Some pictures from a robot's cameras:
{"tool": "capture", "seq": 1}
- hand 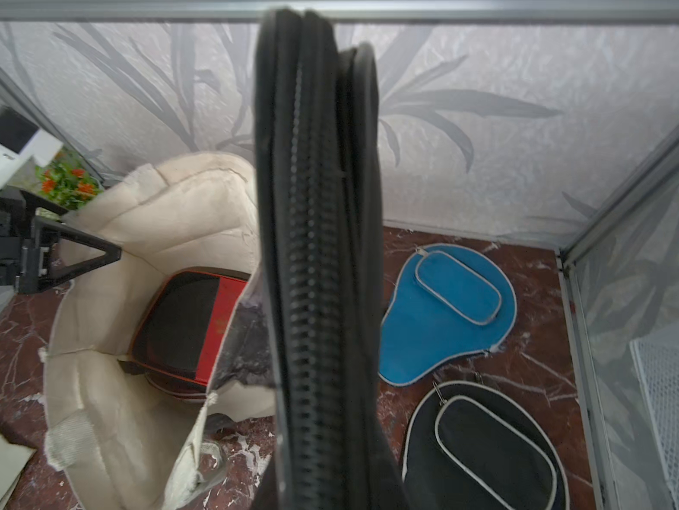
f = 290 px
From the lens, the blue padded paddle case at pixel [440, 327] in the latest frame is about 19.4 in away.
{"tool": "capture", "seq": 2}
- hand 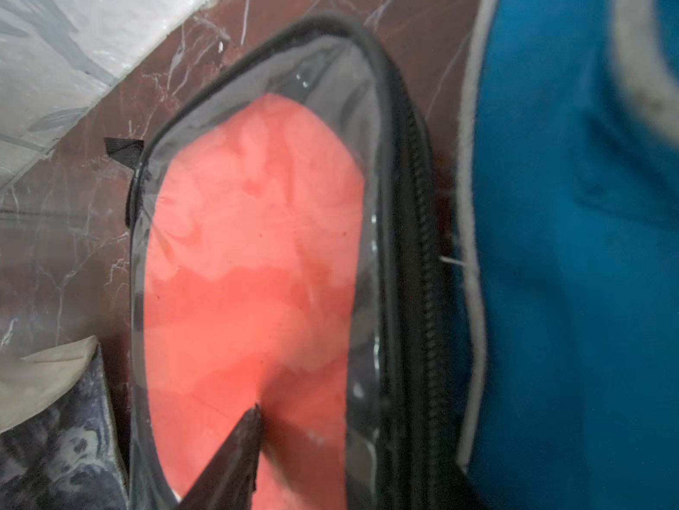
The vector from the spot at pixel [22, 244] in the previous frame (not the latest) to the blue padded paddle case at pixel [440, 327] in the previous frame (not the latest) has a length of 20.9 in.
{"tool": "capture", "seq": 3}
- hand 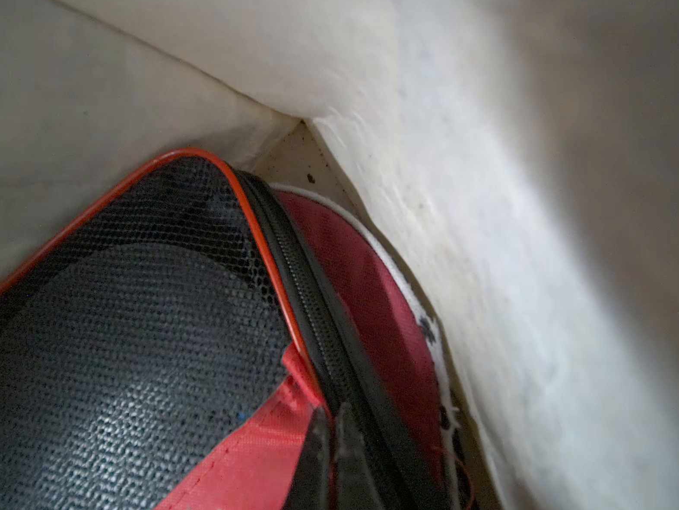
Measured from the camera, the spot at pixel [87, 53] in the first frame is 20.2 in away.
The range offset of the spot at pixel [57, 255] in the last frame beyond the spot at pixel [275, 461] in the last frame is 1.3 in.
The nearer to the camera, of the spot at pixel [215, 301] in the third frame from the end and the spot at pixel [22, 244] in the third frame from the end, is the spot at pixel [22, 244] in the third frame from the end.
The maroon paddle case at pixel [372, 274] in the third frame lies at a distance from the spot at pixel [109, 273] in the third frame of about 5.2 in.
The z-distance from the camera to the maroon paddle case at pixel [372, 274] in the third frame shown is 5.8 in.
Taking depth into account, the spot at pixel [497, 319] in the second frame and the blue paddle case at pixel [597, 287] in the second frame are 0.9 in apart.
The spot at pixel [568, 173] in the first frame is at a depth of 19.4 in.
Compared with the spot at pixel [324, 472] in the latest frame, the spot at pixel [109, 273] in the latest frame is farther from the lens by 2.9 in.
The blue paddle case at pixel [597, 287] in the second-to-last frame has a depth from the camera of 3.0 in.
